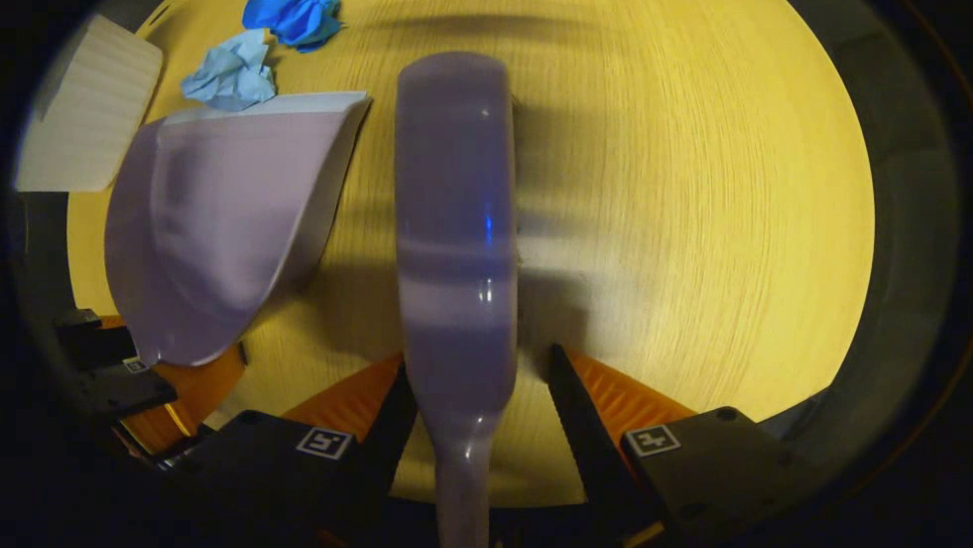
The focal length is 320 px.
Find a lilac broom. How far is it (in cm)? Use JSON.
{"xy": [455, 216], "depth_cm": 8.5}
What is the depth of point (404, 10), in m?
0.133
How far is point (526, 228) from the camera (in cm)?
13.3
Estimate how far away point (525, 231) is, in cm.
13.3
